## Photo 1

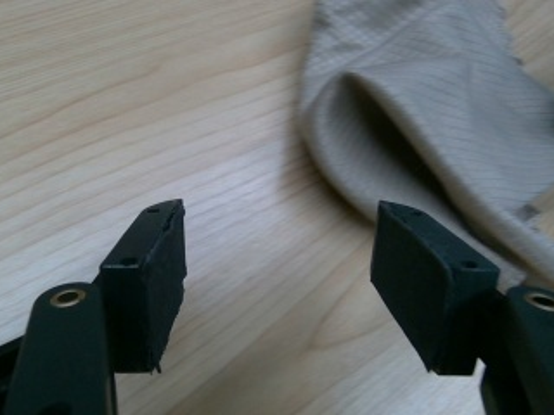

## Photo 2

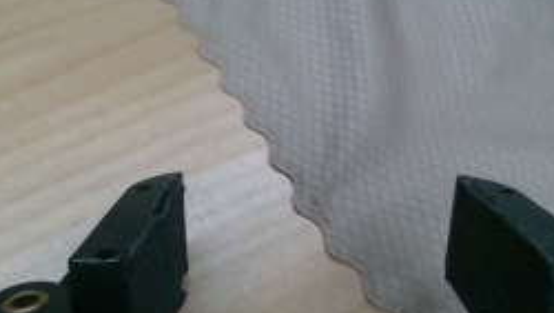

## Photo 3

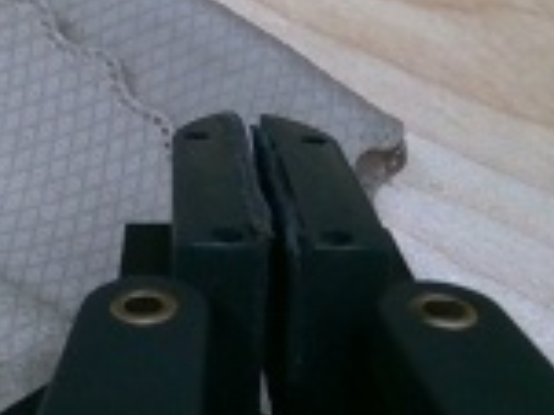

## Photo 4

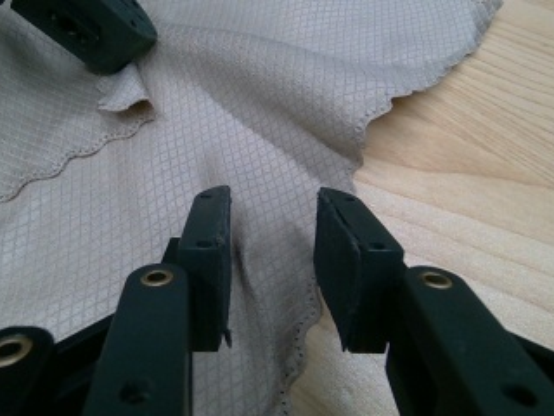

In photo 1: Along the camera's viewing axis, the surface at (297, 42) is 18.8 centimetres out.
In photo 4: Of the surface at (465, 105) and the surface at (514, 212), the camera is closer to the surface at (514, 212).
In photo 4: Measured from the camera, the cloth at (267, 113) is 13.2 centimetres away.
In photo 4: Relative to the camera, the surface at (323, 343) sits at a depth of 10.1 centimetres.
